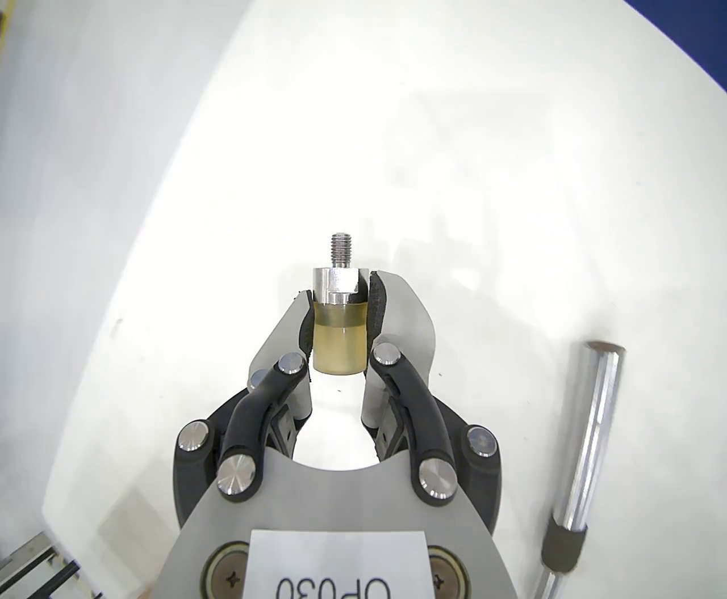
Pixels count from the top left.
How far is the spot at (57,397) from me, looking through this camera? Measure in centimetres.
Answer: Roughly 30.1 cm from the viewpoint.
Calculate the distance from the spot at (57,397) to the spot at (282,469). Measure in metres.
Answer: ~0.407 m
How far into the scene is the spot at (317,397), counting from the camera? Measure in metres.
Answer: I'd say 0.178 m.
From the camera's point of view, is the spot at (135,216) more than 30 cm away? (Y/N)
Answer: N.
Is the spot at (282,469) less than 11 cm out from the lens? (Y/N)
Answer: Y.
